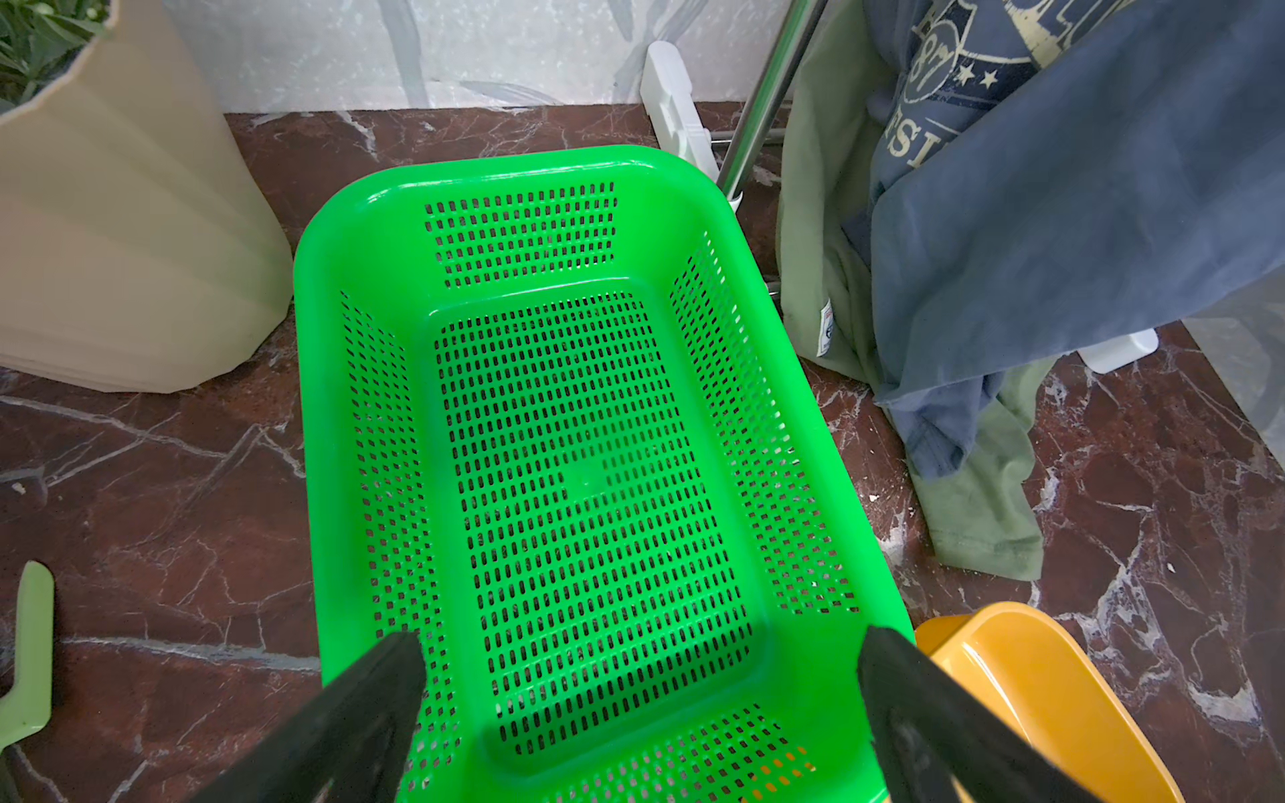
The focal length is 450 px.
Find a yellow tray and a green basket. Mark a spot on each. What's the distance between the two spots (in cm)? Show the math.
Yellow tray: at (1006, 650), depth: about 30.6 cm
Green basket: at (582, 500), depth: about 31.6 cm
Offset in the image plane: about 30.5 cm
Depth offset = 31.6 - 30.6 = 1.0 cm
Distance = sqrt(offset in the image plane^2 + depth offset^2) = sqrt(30.5^2 + 1.0^2) = 30.5 cm
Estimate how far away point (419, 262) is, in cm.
31.2
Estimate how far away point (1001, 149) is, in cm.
22.5
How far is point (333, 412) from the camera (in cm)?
22.1
